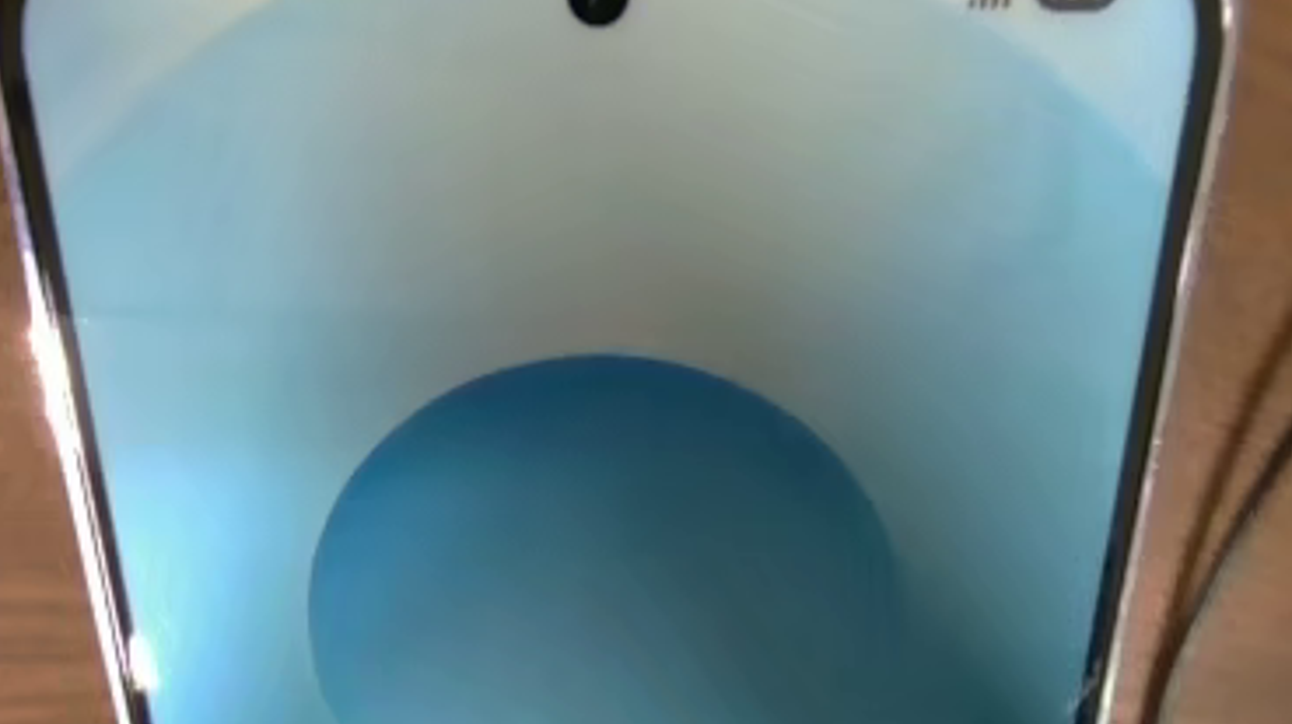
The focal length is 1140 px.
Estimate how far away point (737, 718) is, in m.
0.083
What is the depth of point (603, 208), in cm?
7.1
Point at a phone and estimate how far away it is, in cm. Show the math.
Pixel: (607, 218)
Edges: (78, 515), (1132, 515)
Apparent size = 1132 − 78 = 1054 px
Actual size ≈ 7.2 cm
Depth = focal length × actual size / apparent size = 1140 × 7.2 / 1054 = 7.8 cm
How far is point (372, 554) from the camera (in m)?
0.079
